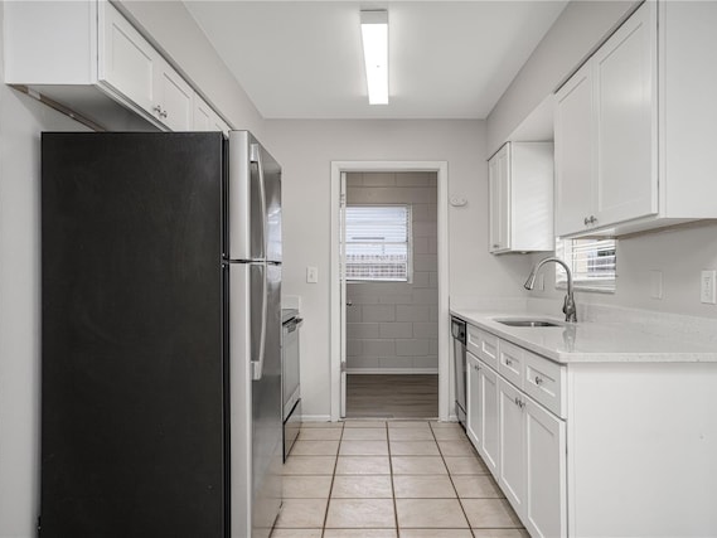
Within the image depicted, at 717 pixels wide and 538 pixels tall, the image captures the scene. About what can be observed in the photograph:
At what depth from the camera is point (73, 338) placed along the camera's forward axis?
65.3 inches

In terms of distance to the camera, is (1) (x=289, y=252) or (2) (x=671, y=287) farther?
(1) (x=289, y=252)

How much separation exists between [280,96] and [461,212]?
1661 millimetres

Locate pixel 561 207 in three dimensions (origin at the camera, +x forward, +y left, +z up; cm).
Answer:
(229, -100, 30)

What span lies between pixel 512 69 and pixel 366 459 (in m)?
2.63

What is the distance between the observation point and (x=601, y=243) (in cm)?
260

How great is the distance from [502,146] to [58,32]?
273cm

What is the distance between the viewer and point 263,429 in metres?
1.97

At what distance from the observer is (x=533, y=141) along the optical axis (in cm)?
325

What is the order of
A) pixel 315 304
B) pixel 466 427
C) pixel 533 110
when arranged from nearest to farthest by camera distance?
pixel 533 110, pixel 466 427, pixel 315 304

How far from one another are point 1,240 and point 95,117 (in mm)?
636

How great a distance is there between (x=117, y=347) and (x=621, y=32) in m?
2.16

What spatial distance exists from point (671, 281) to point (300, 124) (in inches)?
116

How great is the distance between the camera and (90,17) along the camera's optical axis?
158cm

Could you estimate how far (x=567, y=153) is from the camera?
220cm

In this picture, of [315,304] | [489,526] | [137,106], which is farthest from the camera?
[315,304]

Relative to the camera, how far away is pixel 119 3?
1.69 meters

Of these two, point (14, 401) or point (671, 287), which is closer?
point (14, 401)

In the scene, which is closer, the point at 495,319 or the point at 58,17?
the point at 58,17

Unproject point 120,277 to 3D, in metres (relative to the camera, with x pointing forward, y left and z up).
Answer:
(1.67, 0.82, -0.03)

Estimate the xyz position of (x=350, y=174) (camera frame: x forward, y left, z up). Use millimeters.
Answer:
(5629, 86, 1127)

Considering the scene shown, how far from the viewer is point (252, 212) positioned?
5.87ft

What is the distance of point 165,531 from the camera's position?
168 cm
